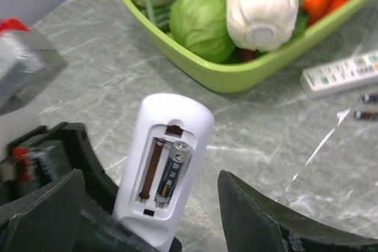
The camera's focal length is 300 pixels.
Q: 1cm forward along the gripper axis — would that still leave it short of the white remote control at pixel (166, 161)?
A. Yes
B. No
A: A.
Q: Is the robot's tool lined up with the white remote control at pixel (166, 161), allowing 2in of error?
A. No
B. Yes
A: B.
